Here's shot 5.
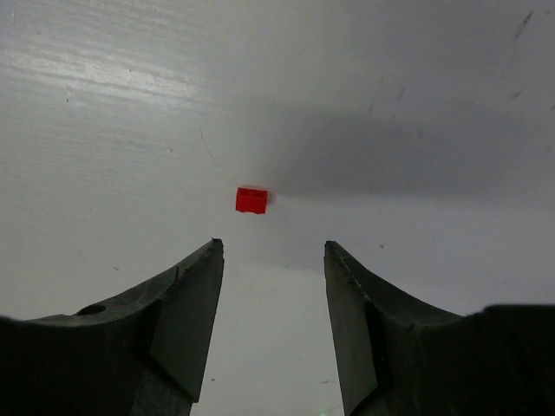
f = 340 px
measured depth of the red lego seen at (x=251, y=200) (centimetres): 17.5
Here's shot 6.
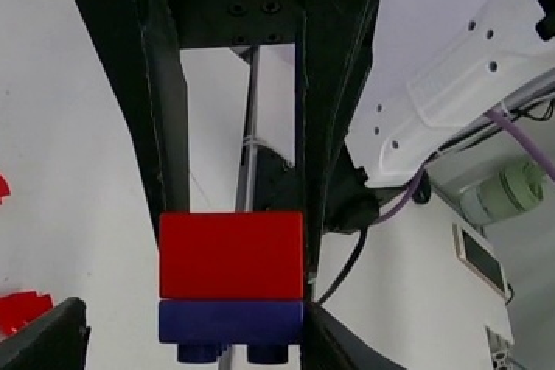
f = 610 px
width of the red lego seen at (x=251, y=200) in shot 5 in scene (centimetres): 1.7
